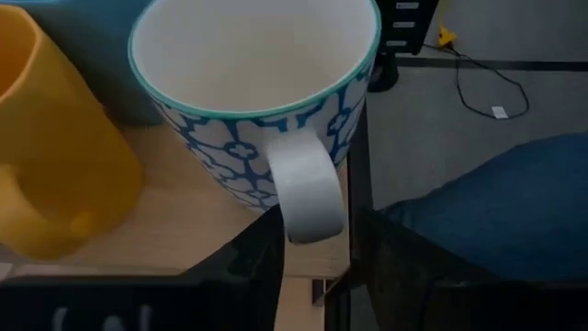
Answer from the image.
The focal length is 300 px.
Q: Is the orange mug at (50, 155) at a distance of less than 200 mm from the tips of the gripper fingers? (yes/no)
A: yes
